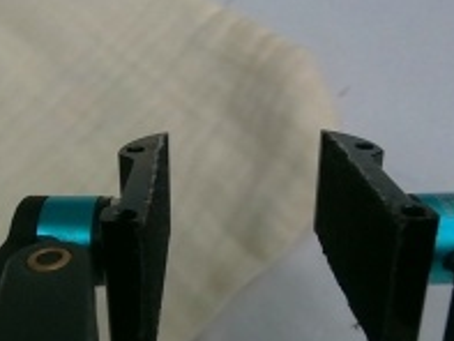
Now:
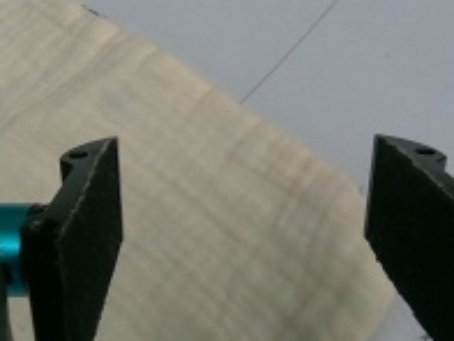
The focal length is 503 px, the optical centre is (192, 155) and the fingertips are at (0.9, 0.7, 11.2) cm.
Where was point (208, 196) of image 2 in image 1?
[169, 79]
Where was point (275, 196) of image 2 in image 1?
[233, 75]
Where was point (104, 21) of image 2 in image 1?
out of view
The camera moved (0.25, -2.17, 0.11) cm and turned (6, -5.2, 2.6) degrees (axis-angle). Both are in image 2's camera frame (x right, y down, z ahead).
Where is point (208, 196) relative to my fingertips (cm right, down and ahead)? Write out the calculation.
Same point in image 1: (169, 79)
Lens distortion: small
With the camera's turn undone = (169, 79) rotated by (-6, 5.2, -2.6) degrees = (213, 132)
Parallax in y = 132 - 196 = -64 px
Pixels from centre = 132 - 155 = -23 px
Depth = (focal length · move down - pixels from centre · move ahead) / parallax = (503 · (-2.17) - (-23) · 0.11) / (-64) = (-1091.51 - (-2.53)) / (-64) = -1088.98 / (-64) = 17.0 cm
Right of the camera = (x - centre x) · depth / focal length = (208 - 192) · 17.0 / 503 = 0.5 cm
Down from the camera = (y - centre y) · depth / focal length = (196 - 155) · 17.0 / 503 = 1.4 cm
From the fingertips = (right, down, depth) - fingertips = (0.5, 1.4, 17.0) - (0.9, 0.7, 11.2) = (-0.4, 0.7, 5.8) cm
Would closing now pinch that exact spot? no
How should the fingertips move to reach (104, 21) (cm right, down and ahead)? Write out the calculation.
Same point in image 1: out of view, so can't triangulate
Depth by eye ≈ 22.3 cm
Right of the camera = (x - centre x) · depth / focal length = (104 - 192) · 22.3 / 503 = -3.9 cm
Down from the camera = (y - centre y) · depth / focal length = (21 - 155) · 22.3 / 503 = -5.9 cm
From the fingertips = (right, down, depth) - fingertips = (-3.9, -5.9, 22.3) - (0.9, 0.7, 11.2) = (-4.8, -6.6, 11.1) cm
Would closing now pinch that exact spot? no
